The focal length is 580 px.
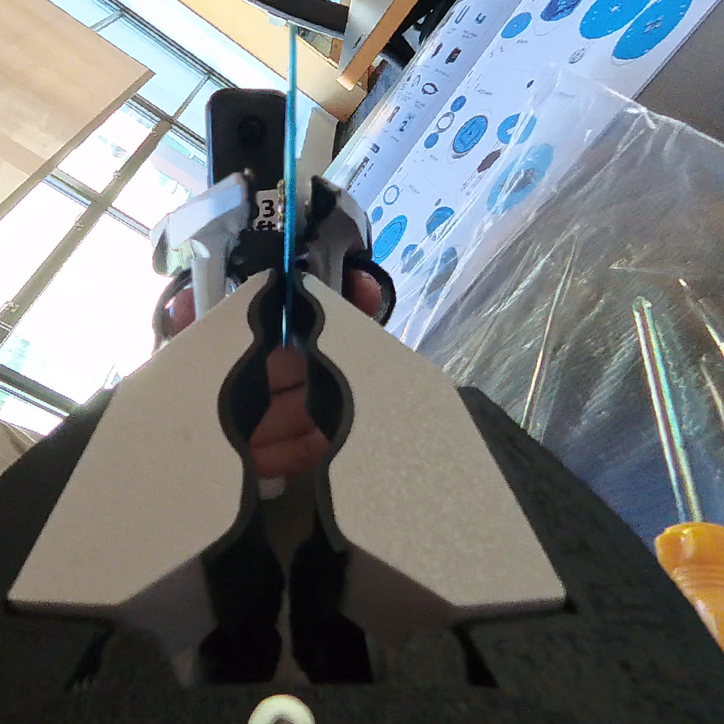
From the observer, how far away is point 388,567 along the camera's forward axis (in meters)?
0.069

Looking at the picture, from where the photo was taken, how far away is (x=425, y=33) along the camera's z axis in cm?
131.6

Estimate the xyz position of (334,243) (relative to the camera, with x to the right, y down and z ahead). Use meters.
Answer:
(-0.010, -0.039, 0.186)

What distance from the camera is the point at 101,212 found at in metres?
2.690

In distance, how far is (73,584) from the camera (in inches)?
2.49

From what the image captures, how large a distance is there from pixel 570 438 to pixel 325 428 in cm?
10.4

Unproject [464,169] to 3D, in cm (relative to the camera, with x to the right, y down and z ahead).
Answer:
(5.9, -11.7, 35.2)

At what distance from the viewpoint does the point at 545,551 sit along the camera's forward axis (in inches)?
2.90

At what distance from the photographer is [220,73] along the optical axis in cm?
450.0

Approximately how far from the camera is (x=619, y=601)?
2.73 inches

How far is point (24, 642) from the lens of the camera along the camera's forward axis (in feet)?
0.189

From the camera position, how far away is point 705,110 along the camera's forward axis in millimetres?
209

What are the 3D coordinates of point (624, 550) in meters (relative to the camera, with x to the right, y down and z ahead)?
(0.031, 0.022, 0.075)
